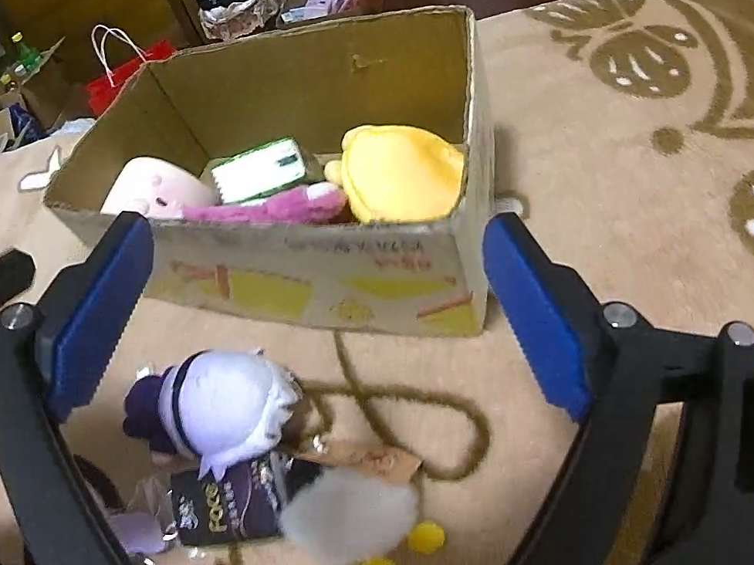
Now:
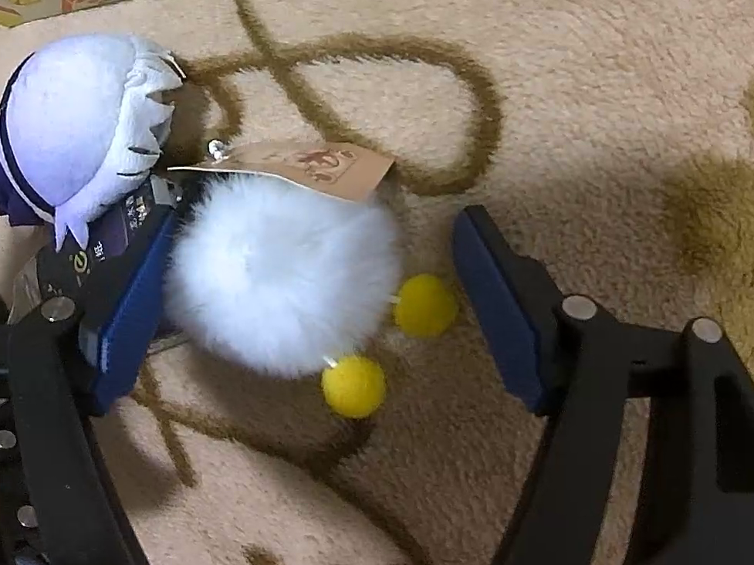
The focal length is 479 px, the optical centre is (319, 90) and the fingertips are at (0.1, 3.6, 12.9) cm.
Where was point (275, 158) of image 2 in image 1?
[355, 457]
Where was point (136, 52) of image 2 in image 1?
[272, 376]
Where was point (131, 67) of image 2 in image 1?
[270, 386]
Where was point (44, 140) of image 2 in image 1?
[208, 421]
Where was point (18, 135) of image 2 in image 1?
[188, 412]
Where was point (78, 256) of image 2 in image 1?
[211, 486]
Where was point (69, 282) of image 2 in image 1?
[200, 499]
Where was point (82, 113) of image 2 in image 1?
[239, 411]
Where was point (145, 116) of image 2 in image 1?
[276, 418]
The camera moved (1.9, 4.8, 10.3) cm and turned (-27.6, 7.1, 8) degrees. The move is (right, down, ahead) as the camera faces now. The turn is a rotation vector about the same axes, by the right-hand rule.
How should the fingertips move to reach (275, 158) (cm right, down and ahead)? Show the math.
Same point in image 1: (355, 457)
Lens distortion: too large to triangulate
Depth ≈ 12.2 cm
Right of the camera = (x - centre x) * depth / focal length = (275 - 319) * 12.2 / 479 = -1.1 cm
Down from the camera = (y - centre y) * depth / focal length = (158 - 90) * 12.2 / 479 = 1.7 cm
Offset = (right, down, depth) - fingertips = (-1.1, 1.7, 12.2) - (0.1, 3.6, 12.9) = (-1.2, -1.9, -0.7) cm
Is that point where the fingertips would close? no
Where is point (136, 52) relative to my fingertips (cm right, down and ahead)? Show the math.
Same point in image 1: (272, 376)
Lens distortion: too large to triangulate
Depth ≈ 14.3 cm
Right of the camera ≈ -5.8 cm
Down from the camera ≈ -1.2 cm
Offset = (right, down, depth) - fingertips = (-5.8, -1.2, 14.3) - (0.1, 3.6, 12.9) = (-5.9, -4.8, 1.4) cm
Is that point where the fingertips would close? no
